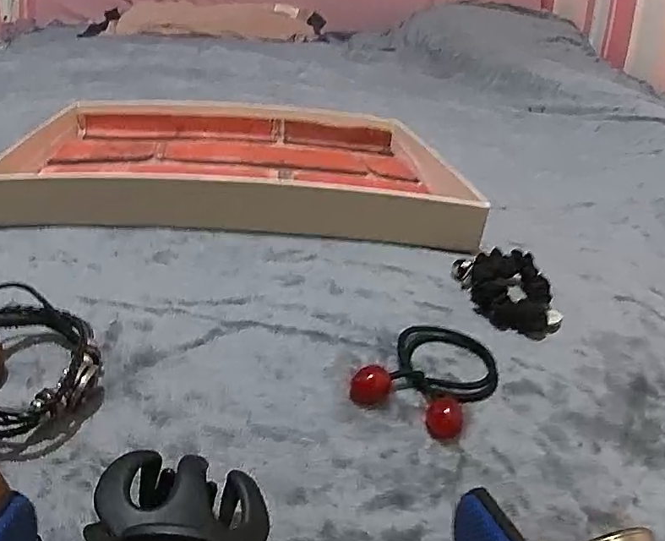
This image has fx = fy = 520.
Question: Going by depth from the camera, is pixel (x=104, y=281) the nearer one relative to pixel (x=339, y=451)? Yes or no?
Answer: No

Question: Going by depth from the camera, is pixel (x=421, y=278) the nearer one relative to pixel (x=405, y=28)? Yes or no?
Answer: Yes

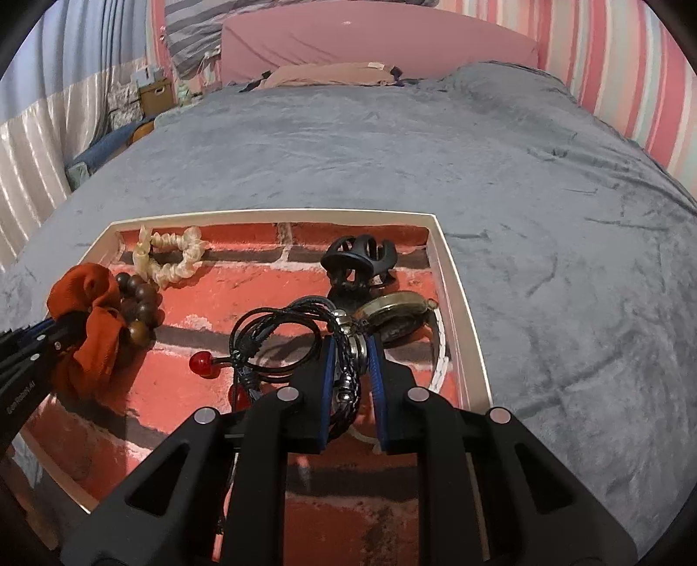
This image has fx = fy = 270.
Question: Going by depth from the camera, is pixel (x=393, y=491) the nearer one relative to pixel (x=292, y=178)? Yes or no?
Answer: Yes

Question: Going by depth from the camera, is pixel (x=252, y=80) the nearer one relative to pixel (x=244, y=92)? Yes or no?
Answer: No

